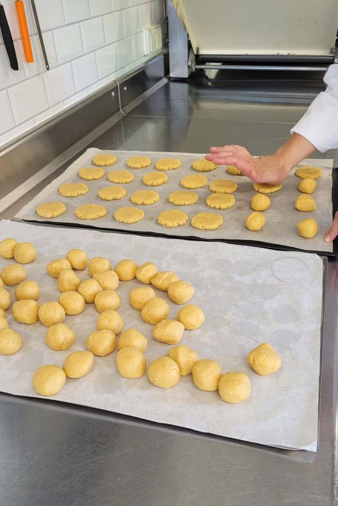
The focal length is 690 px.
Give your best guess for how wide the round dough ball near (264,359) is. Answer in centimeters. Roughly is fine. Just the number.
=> 4
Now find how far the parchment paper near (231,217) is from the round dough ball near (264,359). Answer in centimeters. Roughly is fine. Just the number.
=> 40
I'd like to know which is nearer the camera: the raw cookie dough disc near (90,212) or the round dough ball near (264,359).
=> round dough ball
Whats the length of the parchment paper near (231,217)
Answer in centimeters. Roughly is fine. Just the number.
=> 56
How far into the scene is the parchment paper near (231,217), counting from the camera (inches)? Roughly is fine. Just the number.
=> 52
